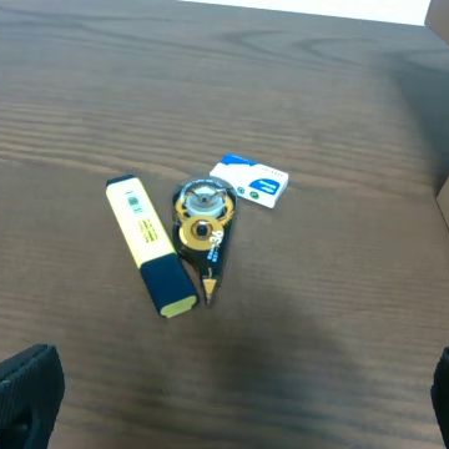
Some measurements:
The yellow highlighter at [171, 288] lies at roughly 24 cm from the camera.
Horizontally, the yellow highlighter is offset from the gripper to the left.
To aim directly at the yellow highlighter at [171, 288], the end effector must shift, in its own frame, down.
